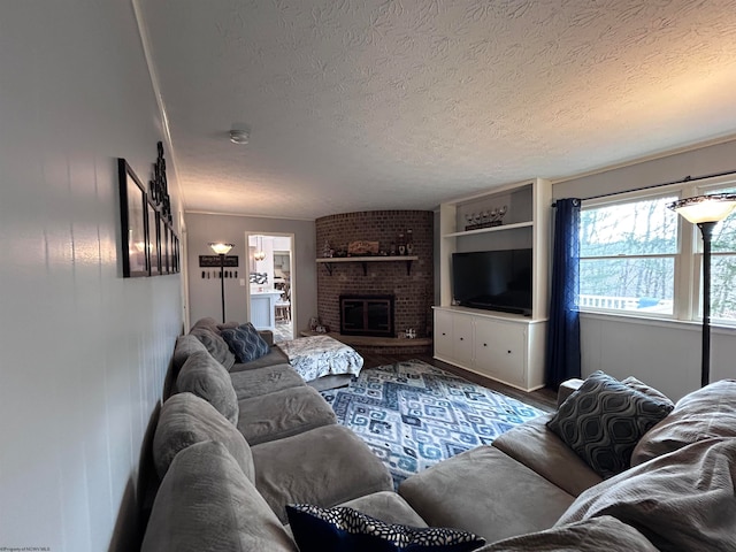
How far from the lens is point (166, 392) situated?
1963 millimetres

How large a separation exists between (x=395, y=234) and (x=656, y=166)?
3378 millimetres

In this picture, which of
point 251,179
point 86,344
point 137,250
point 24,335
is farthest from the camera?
point 251,179

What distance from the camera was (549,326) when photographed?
12.2 ft

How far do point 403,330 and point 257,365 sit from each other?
2.85 meters

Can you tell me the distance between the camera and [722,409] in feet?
3.76

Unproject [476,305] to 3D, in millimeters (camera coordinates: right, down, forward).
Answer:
(1534, 414, 4559)

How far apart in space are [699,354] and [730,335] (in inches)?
10.3

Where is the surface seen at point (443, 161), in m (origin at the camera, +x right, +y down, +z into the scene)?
(0.71, -1.07, 3.03)

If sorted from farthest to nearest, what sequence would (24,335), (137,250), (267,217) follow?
(267,217) → (137,250) → (24,335)

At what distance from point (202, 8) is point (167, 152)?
57.6 inches

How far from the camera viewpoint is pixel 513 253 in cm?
400

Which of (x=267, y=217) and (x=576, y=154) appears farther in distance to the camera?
(x=267, y=217)

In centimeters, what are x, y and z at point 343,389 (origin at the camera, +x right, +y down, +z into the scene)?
(-28, 128, 365)

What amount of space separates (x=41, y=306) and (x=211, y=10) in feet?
4.43

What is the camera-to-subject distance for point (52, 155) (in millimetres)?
530

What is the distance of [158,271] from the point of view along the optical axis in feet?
5.16

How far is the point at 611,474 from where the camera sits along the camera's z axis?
140 cm

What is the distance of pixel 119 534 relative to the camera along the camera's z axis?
882 mm

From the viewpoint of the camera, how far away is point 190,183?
3.64m

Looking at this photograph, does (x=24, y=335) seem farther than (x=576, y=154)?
No

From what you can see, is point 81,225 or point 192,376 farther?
point 192,376

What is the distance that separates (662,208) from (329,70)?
3.25m
